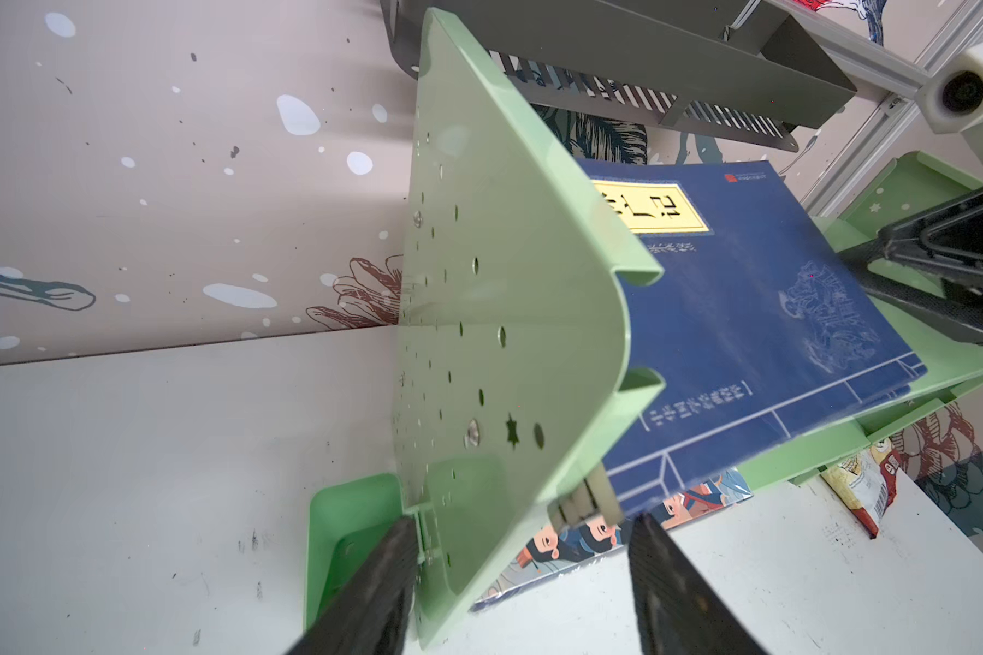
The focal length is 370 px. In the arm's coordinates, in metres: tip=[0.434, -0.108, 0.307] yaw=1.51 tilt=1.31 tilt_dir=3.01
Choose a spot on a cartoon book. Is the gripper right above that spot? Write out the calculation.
Cartoon book: at (572, 545)
Going straight down, the gripper lands at: (519, 532)
Error right in the picture ≈ 0.073 m
Error up in the picture ≈ 0.048 m (measured in the arm's xy plane; from this camera angle, the point appears below the landing spot)
Picture right, in the arm's axes = (cos(yaw), sin(yaw)) = (cos(1.51), sin(1.51)) = (0.061, 0.998)
Picture up, in the arm's axes = (-sin(yaw), cos(yaw)) = (-0.998, 0.061)
Move = error right * picture right + error up * picture up = 0.073 * (0.061, 0.998) + 0.048 * (-0.998, 0.061) = (-0.043, 0.076) m
New position = tip + move = (0.434, -0.108) + (-0.043, 0.076) = (0.391, -0.032) m
Length of the move = sqrt((-0.043)^2 + 0.076^2) = 0.087 m
Lined up (within 0.02 m)? 0.087 >= 0.02, so no
